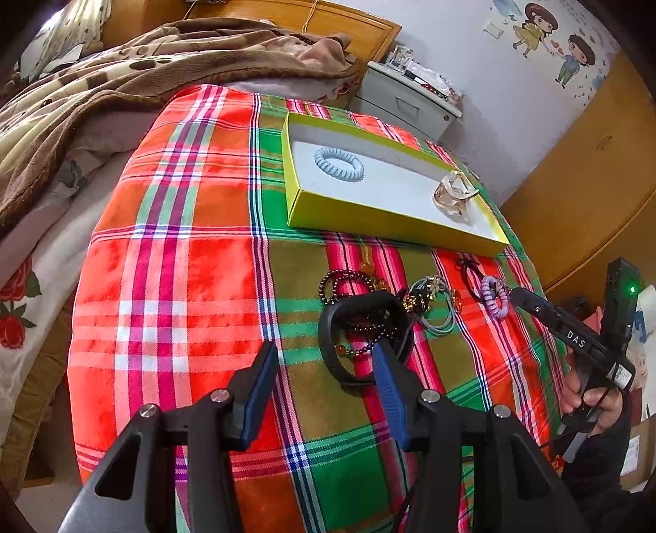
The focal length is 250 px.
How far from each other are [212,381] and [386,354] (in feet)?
0.277

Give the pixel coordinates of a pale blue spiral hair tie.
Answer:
[338, 164]

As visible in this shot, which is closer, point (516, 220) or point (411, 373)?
point (411, 373)

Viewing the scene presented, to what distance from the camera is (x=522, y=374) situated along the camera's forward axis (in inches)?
7.77

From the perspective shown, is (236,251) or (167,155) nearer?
(236,251)

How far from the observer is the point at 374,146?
28.2 centimetres

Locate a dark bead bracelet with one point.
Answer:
(348,283)

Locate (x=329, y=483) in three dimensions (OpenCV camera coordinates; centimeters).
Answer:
(0.2, 10.3, 9.9)

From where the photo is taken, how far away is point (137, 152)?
17.0cm

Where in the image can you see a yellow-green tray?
(389, 229)

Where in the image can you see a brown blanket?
[122,74]

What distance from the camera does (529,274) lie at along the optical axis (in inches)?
12.75

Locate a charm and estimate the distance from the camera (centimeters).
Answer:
(434, 288), 19.4 centimeters

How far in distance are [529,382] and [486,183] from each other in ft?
4.660

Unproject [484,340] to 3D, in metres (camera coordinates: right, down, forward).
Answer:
(0.149, 0.054, 0.197)

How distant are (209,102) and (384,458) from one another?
16.16 inches

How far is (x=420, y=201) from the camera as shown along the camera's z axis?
274 mm

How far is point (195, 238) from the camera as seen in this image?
146 mm

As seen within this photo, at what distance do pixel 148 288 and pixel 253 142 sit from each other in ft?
0.601

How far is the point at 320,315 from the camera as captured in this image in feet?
0.506

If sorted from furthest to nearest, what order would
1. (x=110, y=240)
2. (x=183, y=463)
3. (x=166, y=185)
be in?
1. (x=166, y=185)
2. (x=110, y=240)
3. (x=183, y=463)

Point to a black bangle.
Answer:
(361,340)

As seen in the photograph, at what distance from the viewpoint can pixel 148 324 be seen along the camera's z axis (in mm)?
109
